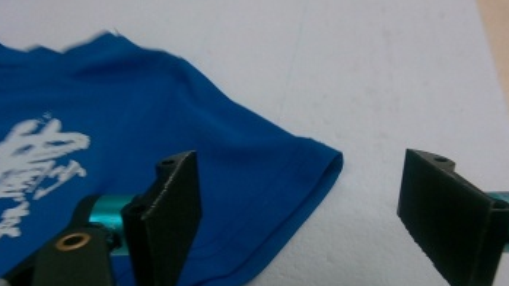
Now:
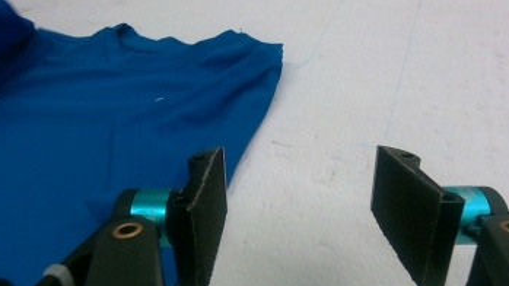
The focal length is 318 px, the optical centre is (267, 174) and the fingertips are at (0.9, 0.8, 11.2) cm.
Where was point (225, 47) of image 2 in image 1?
[101, 53]
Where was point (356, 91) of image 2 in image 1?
[245, 87]
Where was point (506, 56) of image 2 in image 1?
[393, 33]
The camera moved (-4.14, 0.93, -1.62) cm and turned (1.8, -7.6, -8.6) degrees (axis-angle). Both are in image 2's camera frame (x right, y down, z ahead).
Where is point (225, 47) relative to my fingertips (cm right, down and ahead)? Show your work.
Match in image 1: (101, 53)
Lens distortion: small
With the camera's turn undone = (101, 53) rotated by (-1.8, 7.6, 8.6) degrees = (170, 52)
Disparity in x = 170 - 225 = -55 px
Pixels from centre = 170 - 267 = -97 px
Depth = (focal length * move right - pixels from centre * move ahead) / disparity = (318 * (-4.14) - (-97) * (-1.62)) / (-55) = (-1316.52 - 157.14) / (-55) = -1473.66 / (-55) = 26.8 cm
Right of the camera = (x - centre x) * depth / focal length = (225 - 267) * 26.8 / 318 = -3.5 cm
Down from the camera = (y - centre y) * depth / focal length = (47 - 174) * 26.8 / 318 = -10.7 cm
From the fingertips = (right, down, depth) - fingertips = (-3.5, -10.7, 26.8) - (0.9, 0.8, 11.2) = (-4.4, -11.5, 15.6) cm
If I closed now, would that point be between the fingertips? no
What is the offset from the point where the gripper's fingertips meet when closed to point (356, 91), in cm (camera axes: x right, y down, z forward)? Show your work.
Match in image 1: (245, 87)
Lens distortion: small
With the camera's turn undone = (245, 87) rotated by (-1.8, 7.6, 8.6) degrees = (300, 98)
Disparity in x = 300 - 356 = -56 px
Pixels from centre = 300 - 267 = 33 px
Depth = (focal length * move right - pixels from centre * move ahead) / disparity = (318 * (-4.14) - 33 * (-1.62)) / (-56) = (-1316.52 - (-53.46)) / (-56) = -1263.06 / (-56) = 22.6 cm
Right of the camera = (x - centre x) * depth / focal length = (356 - 267) * 22.6 / 318 = 6.3 cm
Down from the camera = (y - centre y) * depth / focal length = (91 - 174) * 22.6 / 318 = -5.9 cm
From the fingertips = (right, down, depth) - fingertips = (6.3, -5.9, 22.6) - (0.9, 0.8, 11.2) = (5.4, -6.7, 11.4) cm
If I closed now, would that point be between the fingertips? no
